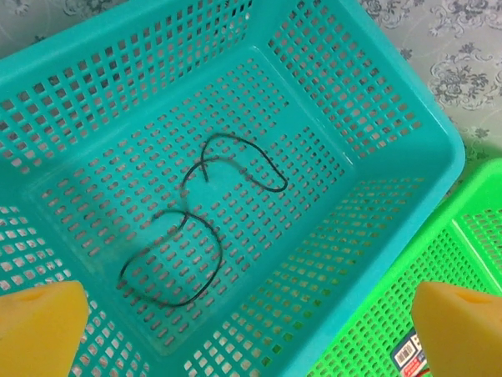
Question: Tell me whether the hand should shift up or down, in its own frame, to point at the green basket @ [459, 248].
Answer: Go down.

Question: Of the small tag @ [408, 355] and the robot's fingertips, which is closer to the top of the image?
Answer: The robot's fingertips are closer to the top edge than the small tag @ [408, 355].

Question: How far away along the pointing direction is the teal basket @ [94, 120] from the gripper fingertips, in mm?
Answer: About 199 mm.

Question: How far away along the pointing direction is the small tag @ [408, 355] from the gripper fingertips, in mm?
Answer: About 155 mm.

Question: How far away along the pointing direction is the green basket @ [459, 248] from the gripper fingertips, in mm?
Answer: About 249 mm.

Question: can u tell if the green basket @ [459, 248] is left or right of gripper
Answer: Going by the photo, right.

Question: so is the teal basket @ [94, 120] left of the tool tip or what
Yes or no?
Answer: yes

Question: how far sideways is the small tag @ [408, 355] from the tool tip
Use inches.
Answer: Looks like 6.5 in to the right.

